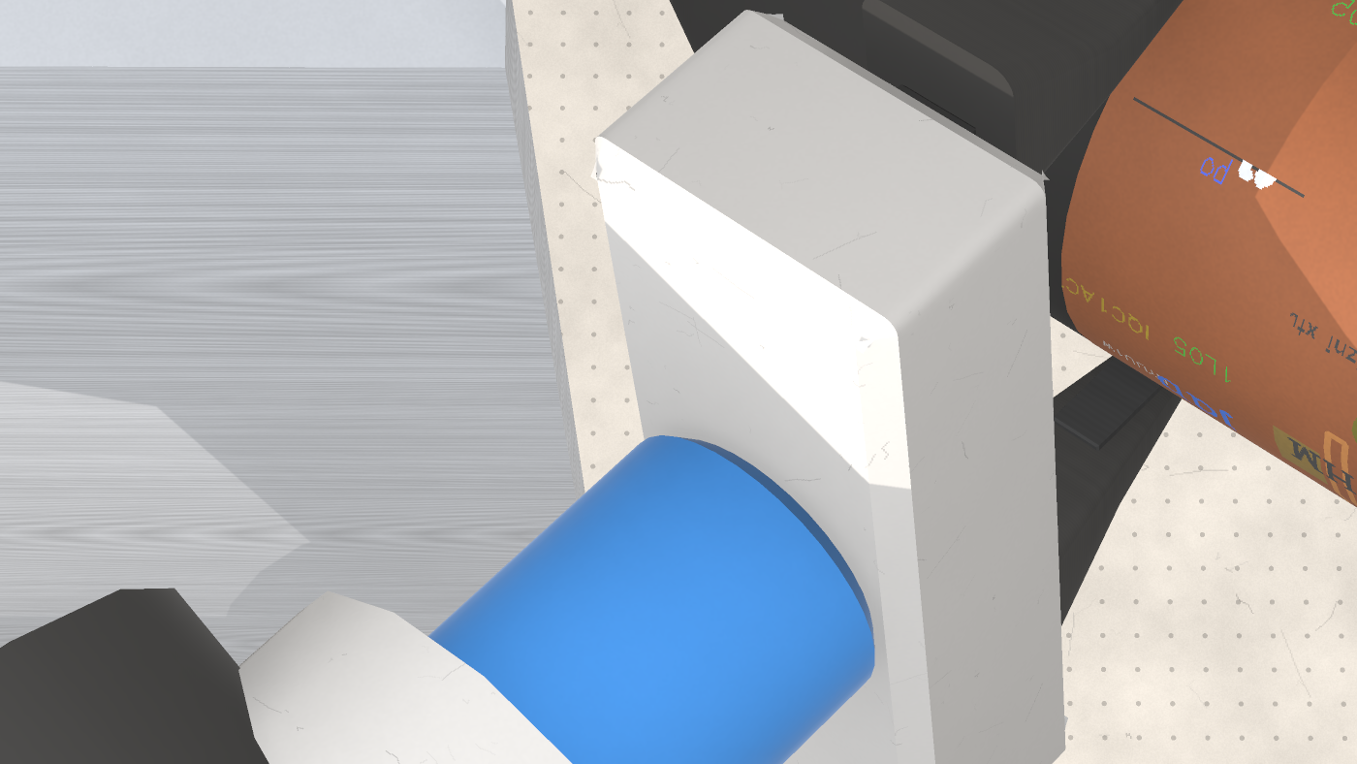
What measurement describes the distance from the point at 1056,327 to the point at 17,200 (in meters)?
1.102

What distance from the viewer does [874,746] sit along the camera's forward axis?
566 mm

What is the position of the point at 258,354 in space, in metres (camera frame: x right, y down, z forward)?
(-0.103, -0.007, 0.897)

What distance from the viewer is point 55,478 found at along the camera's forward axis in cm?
106.8

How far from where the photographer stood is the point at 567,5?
1837 millimetres

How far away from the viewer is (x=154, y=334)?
2.870 feet

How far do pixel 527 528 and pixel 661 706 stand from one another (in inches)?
25.42

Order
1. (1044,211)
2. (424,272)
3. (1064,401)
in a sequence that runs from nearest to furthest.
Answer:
1. (1044,211)
2. (1064,401)
3. (424,272)

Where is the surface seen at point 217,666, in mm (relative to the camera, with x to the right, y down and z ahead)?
(-63, 39, 500)

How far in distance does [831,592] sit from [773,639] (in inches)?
0.46

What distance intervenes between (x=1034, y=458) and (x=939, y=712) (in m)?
0.046

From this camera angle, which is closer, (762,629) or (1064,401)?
(762,629)

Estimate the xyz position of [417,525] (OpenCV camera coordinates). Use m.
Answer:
(-0.082, 0.045, 1.150)

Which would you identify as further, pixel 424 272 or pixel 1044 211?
pixel 424 272

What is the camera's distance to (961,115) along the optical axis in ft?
1.694

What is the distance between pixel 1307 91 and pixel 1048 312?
0.195 feet

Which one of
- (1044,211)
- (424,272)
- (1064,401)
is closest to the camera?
(1044,211)

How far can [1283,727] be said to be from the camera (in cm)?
176.4

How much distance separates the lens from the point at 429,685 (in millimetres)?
491

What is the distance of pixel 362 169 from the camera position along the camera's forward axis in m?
0.725

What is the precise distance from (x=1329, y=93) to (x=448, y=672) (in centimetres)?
15.8

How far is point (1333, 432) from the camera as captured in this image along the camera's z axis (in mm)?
548
